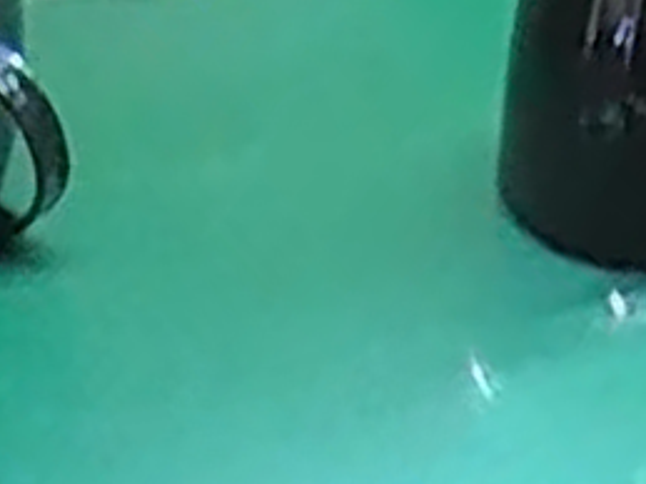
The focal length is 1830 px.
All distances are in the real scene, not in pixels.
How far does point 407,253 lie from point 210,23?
0.253 metres

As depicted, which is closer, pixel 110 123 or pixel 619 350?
pixel 619 350

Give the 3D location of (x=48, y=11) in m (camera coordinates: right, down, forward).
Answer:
(-0.161, -0.135, 1.067)

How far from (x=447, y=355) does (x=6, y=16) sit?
0.268 metres

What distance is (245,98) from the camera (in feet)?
3.345

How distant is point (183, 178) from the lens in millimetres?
953

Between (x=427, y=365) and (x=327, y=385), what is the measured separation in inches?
1.90

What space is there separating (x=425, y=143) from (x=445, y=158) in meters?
0.017

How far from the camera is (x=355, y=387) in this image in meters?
0.858

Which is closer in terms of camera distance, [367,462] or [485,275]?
[367,462]

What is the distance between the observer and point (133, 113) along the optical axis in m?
0.988

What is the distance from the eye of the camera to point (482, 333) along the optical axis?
0.879 meters

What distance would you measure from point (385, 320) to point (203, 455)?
4.65 inches

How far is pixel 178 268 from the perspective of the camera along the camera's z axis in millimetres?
914

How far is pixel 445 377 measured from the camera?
2.815ft

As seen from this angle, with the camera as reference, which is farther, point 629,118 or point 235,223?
point 235,223

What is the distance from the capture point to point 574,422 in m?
0.836

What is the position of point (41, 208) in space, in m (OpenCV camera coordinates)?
(-0.141, -0.017, 0.917)

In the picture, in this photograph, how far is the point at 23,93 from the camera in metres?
0.873

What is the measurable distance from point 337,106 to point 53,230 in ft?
0.606

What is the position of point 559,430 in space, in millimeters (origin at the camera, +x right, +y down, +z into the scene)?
(107, 85, 833)
